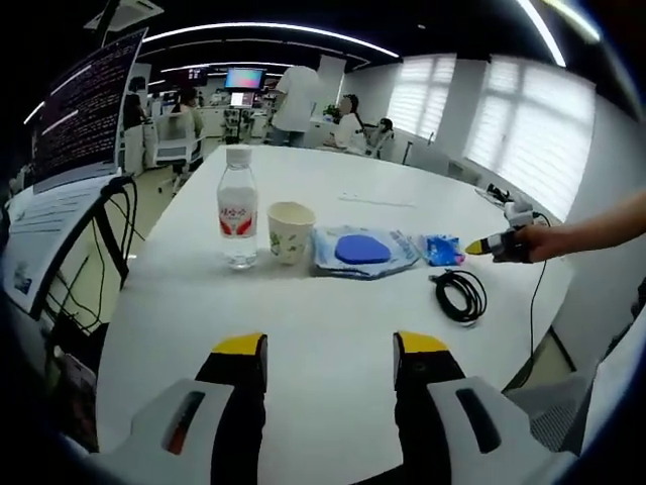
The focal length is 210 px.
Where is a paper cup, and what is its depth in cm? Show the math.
Location: (290, 236)
Edges: (291, 202), (291, 264)
Size in pixels = 264 − 202 = 62 px
True size ≈ 9.6 cm
Distance from the camera = focal length × true size / size in pixels = 210 × 9.6 / 62 = 32.5 cm
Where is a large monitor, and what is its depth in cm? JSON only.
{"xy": [243, 80], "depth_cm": 228.1}
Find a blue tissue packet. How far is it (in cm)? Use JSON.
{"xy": [326, 237], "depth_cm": 39.2}
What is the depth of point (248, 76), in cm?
227.4
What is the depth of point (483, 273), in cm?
43.2
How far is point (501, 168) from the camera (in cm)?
193.9
